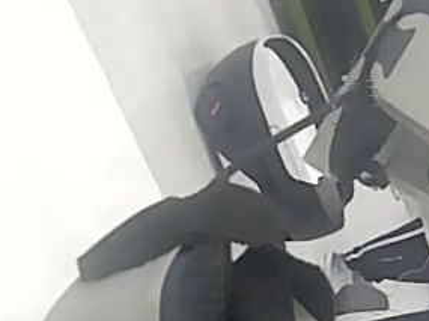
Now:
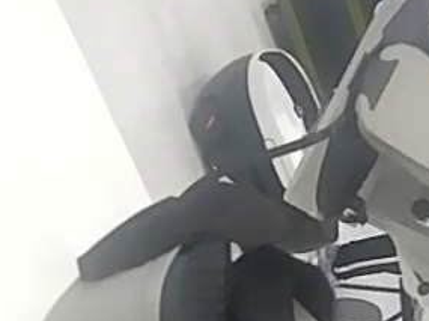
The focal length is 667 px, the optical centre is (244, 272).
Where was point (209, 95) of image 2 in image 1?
[214, 82]
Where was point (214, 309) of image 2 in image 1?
moved
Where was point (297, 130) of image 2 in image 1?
[302, 114]
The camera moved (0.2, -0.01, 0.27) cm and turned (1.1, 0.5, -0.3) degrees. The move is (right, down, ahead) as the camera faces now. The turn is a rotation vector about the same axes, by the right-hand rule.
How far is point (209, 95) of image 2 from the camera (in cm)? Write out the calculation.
Same point in image 1: (214, 82)
Lens distortion: small
Without the rotation = (214, 82) rotated by (-1.1, -0.5, 0.3) degrees = (209, 96)
Disparity in y = 96 - 95 = 1 px, too small to triangulate
Estimated depth ≈ 221.6 cm
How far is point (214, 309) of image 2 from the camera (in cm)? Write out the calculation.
Same point in image 1: it moved, so can't triangulate
Estimated depth ≈ 12.2 cm
